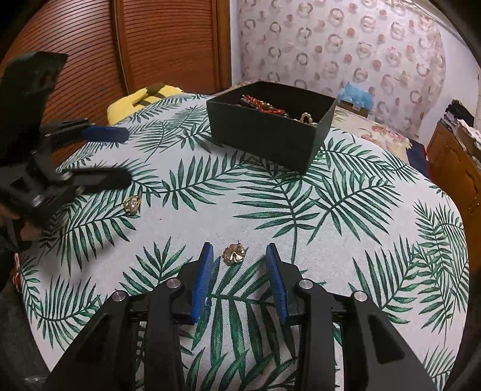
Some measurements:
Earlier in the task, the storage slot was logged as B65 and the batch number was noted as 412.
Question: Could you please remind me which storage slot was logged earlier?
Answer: B65

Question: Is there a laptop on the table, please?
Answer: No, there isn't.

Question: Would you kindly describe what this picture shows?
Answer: Black robotic grippers reach over a leaf-patterned table holding small shiny jewelry-like pieces and an open black box, with a patterned curtain in the background.

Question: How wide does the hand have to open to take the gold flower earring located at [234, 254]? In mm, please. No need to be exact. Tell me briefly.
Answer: Probably around 18 mm.

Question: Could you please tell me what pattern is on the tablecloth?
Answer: Green palm leaves

